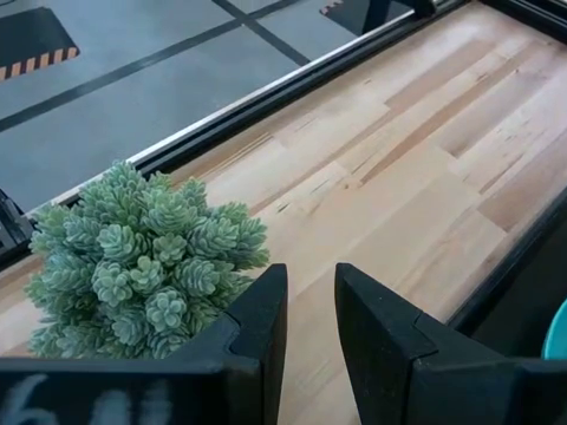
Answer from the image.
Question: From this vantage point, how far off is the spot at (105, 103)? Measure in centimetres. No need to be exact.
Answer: It's roughly 165 cm from the lens.

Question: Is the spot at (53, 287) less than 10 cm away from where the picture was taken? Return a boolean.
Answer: False

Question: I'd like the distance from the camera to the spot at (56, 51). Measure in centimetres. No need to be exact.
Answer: I'd say 182 cm.

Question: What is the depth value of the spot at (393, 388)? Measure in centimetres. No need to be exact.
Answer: Depth: 7 cm.

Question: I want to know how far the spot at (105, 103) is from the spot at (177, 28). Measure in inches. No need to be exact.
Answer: They're about 25 in apart.

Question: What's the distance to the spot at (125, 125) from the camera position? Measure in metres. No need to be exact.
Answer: It's roughly 1.58 m from the lens.

